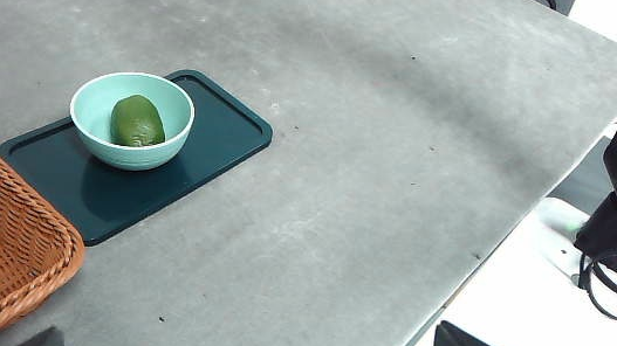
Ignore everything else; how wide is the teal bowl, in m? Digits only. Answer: 0.117
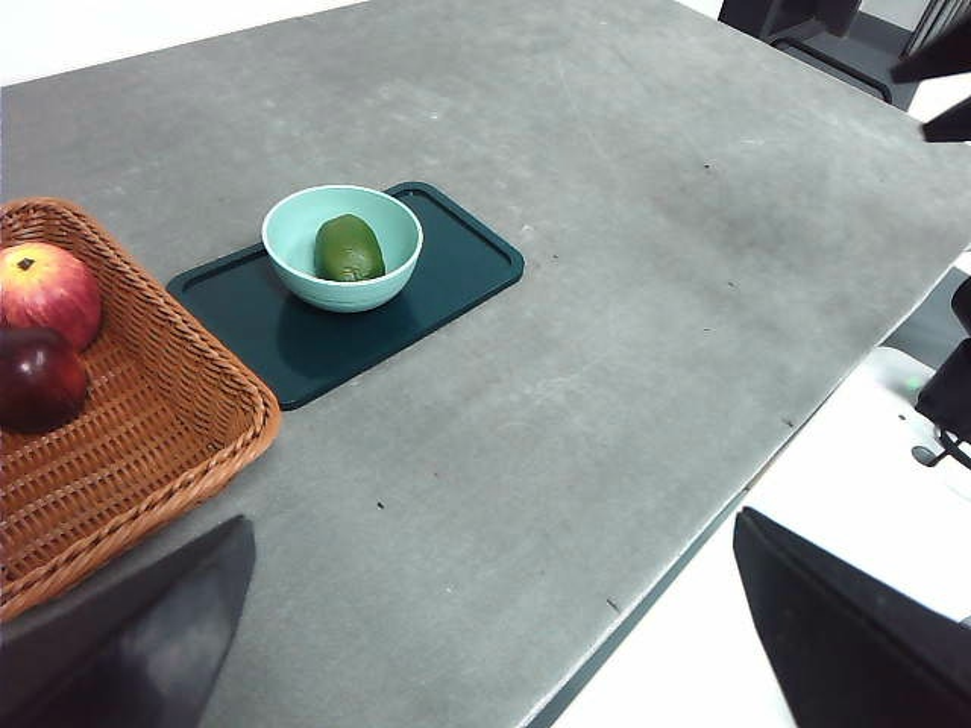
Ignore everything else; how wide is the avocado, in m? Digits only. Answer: 0.051
